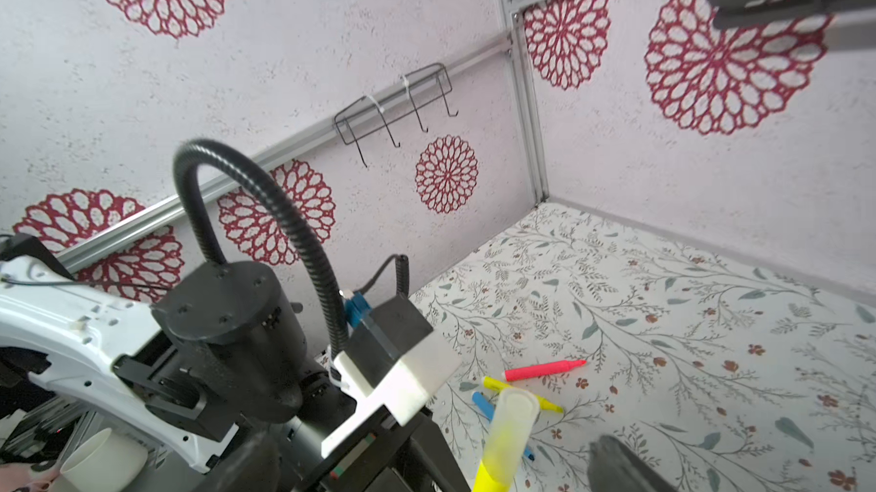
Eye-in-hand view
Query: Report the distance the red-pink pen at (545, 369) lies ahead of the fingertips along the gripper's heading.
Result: 30.8 cm.
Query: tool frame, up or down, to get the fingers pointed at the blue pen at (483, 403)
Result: Down.
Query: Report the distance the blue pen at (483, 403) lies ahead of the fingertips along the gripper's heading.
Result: 28.2 cm.
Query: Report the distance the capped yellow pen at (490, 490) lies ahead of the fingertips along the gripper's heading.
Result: 2.2 cm.
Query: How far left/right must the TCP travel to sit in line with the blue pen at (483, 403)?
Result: Right by 7.4 cm.
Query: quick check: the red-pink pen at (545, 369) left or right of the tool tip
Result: Right.
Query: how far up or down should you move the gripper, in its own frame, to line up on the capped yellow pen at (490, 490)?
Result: Down by 5.4 cm.
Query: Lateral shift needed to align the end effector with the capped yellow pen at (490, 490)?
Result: Right by 2.5 cm.
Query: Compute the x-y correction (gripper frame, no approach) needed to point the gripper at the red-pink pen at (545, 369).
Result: Right by 16.8 cm, down by 25.9 cm.
